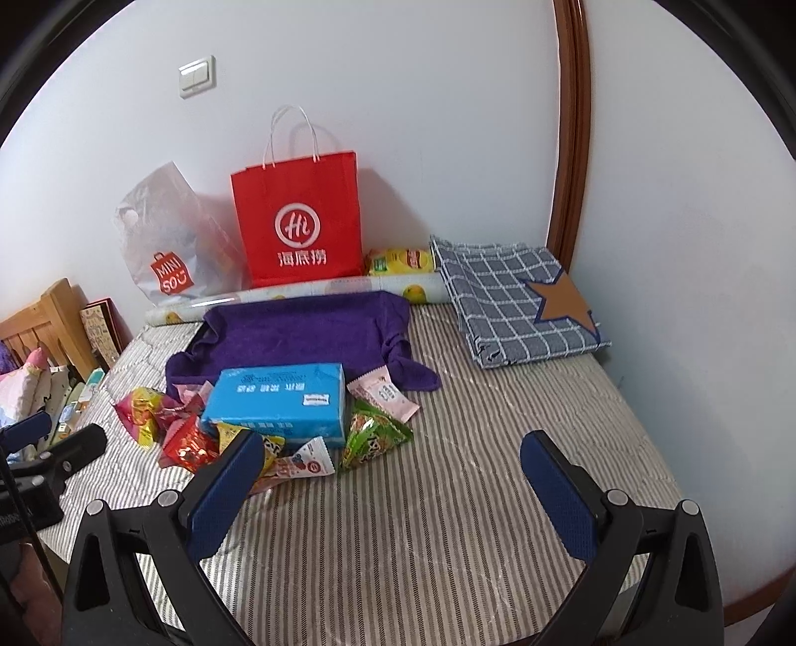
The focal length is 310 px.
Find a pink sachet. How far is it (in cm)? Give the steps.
Pixel: (386, 395)
Endpoints: (363, 375), (405, 423)
Span in the image = sqrt((405 - 363)^2 + (423 - 375)^2) = 64 px
Physical span ≈ 7.7 cm
Depth = focal length * physical span / span in the image = 310 * 7.7 / 64 = 37.3 cm
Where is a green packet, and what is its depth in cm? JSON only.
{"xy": [373, 440], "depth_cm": 29.2}
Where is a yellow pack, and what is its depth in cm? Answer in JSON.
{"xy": [403, 261], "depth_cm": 62.2}
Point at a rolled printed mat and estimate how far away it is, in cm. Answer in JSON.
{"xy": [299, 293], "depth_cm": 52.9}
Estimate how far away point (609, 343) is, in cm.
44.1
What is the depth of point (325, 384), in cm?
31.8
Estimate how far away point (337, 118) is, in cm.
47.5
